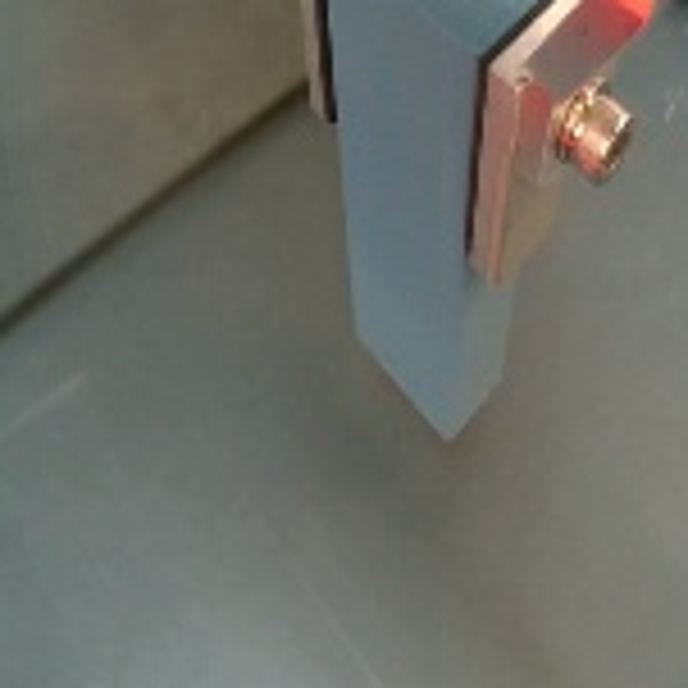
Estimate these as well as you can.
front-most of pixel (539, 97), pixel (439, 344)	pixel (539, 97)
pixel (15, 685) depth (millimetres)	196
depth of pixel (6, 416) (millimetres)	231
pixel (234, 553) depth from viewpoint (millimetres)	208
